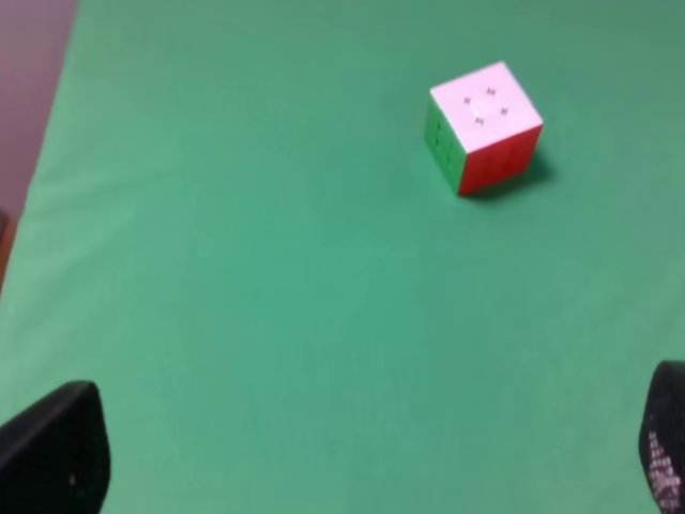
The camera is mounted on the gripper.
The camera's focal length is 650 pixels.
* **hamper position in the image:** no hamper visible
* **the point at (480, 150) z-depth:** 41 cm
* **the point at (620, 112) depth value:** 48 cm
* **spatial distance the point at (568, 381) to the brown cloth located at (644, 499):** brown cloth not found
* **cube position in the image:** (484, 127)
